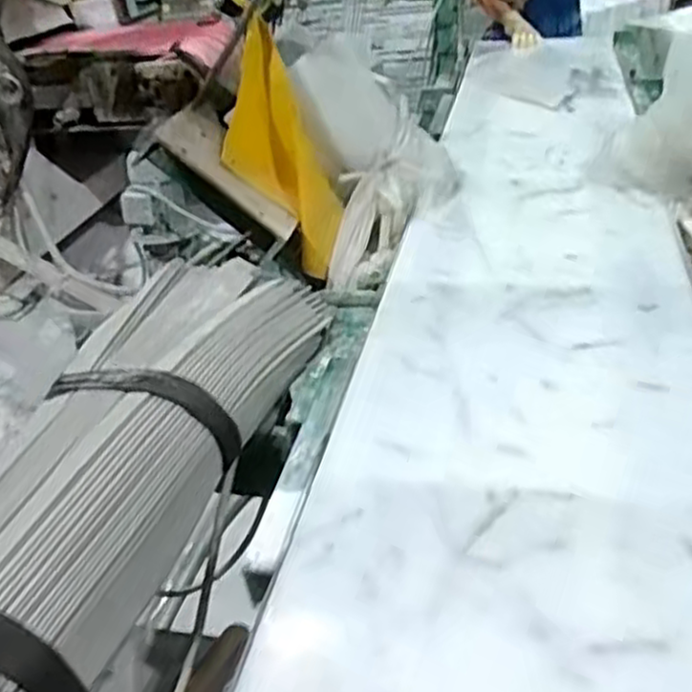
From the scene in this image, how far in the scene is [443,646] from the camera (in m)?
0.650

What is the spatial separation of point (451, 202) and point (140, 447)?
2.492 feet

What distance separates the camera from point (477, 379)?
0.974 meters

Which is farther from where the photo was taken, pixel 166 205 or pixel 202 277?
pixel 166 205

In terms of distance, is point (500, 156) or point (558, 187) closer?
point (558, 187)

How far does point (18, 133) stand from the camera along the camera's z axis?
2.562 metres

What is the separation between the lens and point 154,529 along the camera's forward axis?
3.105ft

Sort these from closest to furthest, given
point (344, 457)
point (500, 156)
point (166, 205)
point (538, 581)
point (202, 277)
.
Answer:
point (538, 581)
point (344, 457)
point (202, 277)
point (500, 156)
point (166, 205)

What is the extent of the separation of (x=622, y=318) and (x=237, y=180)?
0.710 m

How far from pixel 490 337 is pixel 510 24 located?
196.2 centimetres

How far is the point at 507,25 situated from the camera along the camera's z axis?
8.624ft

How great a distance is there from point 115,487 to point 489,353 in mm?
512

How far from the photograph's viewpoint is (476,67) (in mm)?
2368

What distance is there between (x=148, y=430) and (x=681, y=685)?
0.674m

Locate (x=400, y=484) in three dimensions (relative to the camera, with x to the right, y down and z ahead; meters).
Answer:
(0.059, 0.149, 0.824)

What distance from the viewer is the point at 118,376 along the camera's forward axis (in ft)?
3.526

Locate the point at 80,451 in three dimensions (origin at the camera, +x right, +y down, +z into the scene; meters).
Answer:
(-0.341, 0.136, 0.983)

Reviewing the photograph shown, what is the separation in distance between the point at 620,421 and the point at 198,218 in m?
1.622

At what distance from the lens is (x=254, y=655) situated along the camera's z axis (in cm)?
64.3

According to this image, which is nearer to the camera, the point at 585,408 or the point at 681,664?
the point at 681,664

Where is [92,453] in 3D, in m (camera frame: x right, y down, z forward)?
(-0.323, 0.137, 0.974)

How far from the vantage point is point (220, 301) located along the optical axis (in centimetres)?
123.8

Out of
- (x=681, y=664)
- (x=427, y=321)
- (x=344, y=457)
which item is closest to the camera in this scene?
(x=681, y=664)
